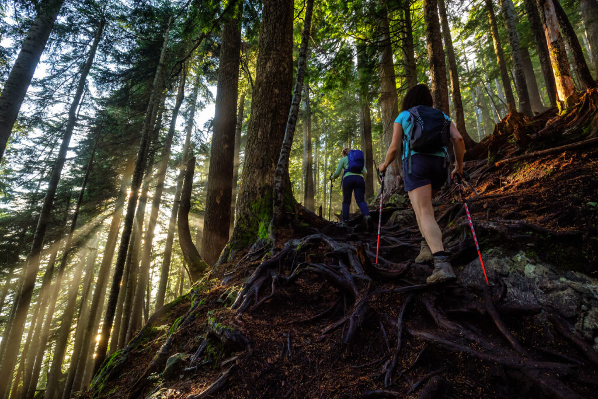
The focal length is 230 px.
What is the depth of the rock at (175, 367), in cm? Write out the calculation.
Opposite edges: (181, 352), (165, 378)
Actual span ≈ 30.7 cm
Apparent span = √((181 − 165)² + (378 − 352)²) = 31 px
Depth = focal length × actual span / apparent span = 230 × 30.7 / 31 = 227.8 cm
